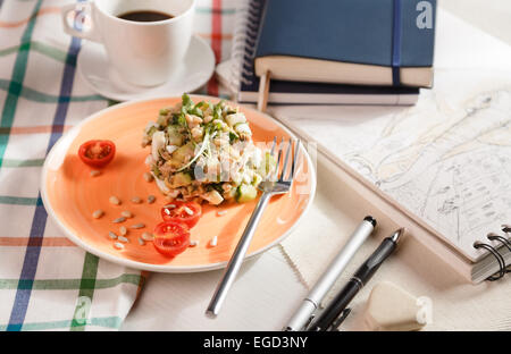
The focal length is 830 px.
Operator: What is the depth value of the fork? Use a full sentence.
Robot: The scene depth at the fork is 69.7 centimetres.
Operator: What is the depth value of the black pen at x=354, y=285? Use a full sentence.
Robot: The scene depth at the black pen at x=354, y=285 is 67.4 centimetres.
Operator: What is the depth value of the silver pen at x=331, y=276? Use a full sentence.
Robot: The scene depth at the silver pen at x=331, y=276 is 68.2 centimetres.
Operator: What is the depth value of the eraser? Use a full sentence.
Robot: The scene depth at the eraser is 64.5 centimetres.
Operator: What is the depth value of the orange plate? Use a full sentence.
Robot: The scene depth at the orange plate is 75.4 centimetres.
Operator: What is the depth value of the white saucer? Use a full sentence.
Robot: The scene depth at the white saucer is 87.6 centimetres.
